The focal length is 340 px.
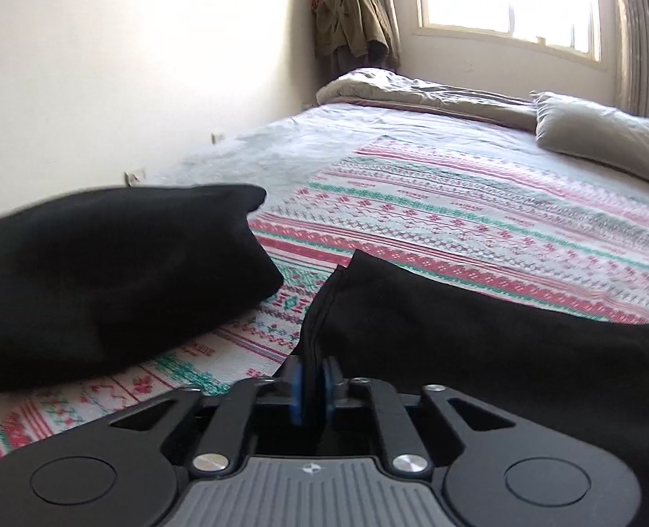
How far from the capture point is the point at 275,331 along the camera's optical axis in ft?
0.775

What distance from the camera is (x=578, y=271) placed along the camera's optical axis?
0.271m

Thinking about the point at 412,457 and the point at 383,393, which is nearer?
the point at 412,457

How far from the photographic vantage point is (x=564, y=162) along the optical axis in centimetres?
58.4

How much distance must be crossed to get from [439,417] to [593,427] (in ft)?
0.480

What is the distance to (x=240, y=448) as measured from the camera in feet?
0.206

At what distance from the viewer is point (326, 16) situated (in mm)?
1629

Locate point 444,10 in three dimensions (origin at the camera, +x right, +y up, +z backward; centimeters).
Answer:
(82.1, 176.4, -173.4)

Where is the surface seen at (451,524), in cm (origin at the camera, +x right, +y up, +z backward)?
(2.1, -4.2, -4.0)

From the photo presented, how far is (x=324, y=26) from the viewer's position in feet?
5.439

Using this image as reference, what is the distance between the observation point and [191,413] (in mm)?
77

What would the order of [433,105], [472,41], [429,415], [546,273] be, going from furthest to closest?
[472,41], [433,105], [546,273], [429,415]

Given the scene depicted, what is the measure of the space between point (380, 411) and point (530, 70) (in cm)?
251.7

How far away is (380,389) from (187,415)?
0.055m

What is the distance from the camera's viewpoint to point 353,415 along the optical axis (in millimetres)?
93

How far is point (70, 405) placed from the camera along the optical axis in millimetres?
171

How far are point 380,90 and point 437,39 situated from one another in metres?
1.429

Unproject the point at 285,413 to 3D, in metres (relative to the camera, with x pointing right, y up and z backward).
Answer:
(-0.011, -0.044, -0.092)

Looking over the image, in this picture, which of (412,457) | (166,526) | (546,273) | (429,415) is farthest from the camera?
(546,273)

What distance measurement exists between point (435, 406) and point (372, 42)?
219.5cm

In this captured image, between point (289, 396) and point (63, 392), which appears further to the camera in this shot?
point (63, 392)

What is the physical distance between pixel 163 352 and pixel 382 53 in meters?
2.156

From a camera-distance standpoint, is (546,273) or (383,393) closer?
(383,393)
